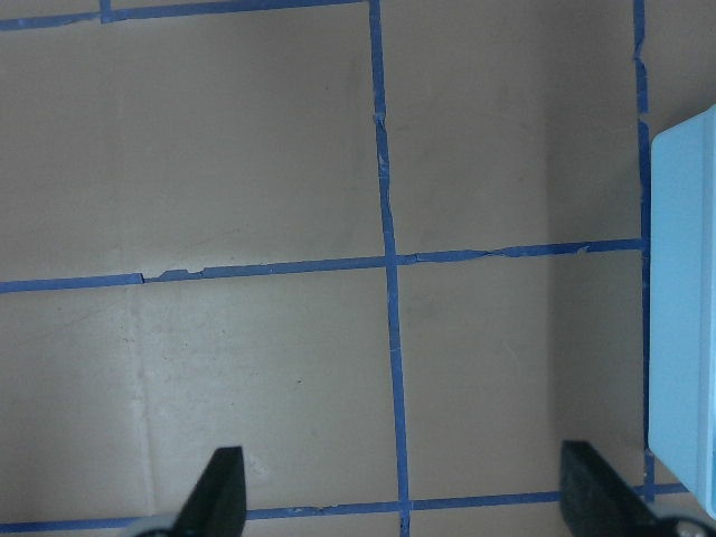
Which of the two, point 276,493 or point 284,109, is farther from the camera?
point 276,493

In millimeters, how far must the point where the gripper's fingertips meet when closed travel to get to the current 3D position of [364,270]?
327

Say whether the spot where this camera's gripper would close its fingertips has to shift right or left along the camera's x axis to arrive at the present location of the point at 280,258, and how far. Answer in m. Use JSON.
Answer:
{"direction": "left", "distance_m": 0.089}

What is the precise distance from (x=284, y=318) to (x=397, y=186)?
0.162 metres

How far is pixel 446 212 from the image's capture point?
1.562 ft

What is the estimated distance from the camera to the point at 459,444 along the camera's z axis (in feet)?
1.627

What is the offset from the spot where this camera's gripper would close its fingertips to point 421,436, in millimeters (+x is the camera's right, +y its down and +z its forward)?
(43, 105, 336)

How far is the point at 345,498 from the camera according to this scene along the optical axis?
1.646 feet

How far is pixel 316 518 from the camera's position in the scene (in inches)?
19.84

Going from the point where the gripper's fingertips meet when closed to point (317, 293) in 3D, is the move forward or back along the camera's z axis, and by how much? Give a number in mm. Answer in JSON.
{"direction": "forward", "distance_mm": 324}

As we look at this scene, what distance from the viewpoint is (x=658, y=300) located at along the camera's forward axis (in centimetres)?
46.7

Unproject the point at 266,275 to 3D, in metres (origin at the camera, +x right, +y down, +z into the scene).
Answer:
(-0.091, 0.010, 0.483)

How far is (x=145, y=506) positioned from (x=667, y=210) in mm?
556

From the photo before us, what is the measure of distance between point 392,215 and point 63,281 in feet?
1.030

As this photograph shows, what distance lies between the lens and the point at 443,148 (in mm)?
471

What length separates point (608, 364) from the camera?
1.599 ft

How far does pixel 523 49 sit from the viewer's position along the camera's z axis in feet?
1.517

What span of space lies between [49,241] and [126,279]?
3.12 inches

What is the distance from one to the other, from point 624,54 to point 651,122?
2.59 inches

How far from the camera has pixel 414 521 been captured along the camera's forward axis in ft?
1.651

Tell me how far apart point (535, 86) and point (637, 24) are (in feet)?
0.345

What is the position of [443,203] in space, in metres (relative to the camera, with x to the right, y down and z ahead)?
(0.072, -0.057, 0.475)

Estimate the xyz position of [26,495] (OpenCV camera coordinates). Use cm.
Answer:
(-33.2, 22.6, 50.3)
